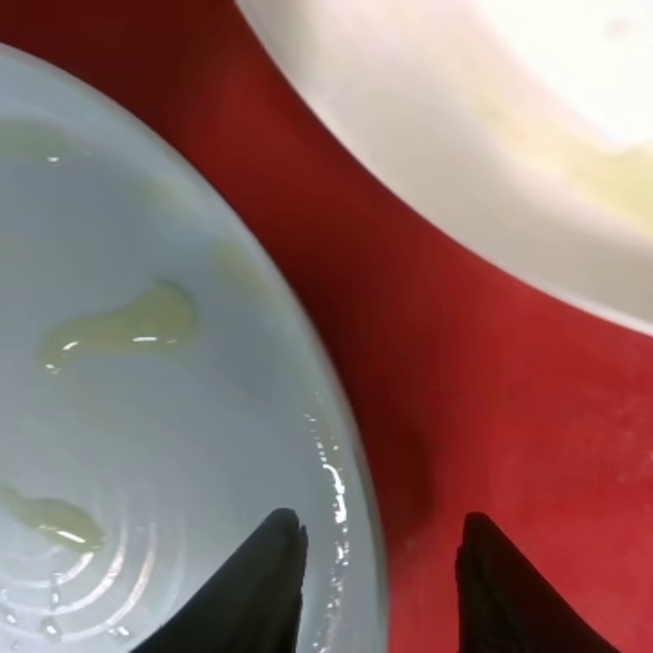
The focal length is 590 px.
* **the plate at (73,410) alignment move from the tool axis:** Left 0.06 m, up 0.01 m
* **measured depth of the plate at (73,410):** 0.12 m
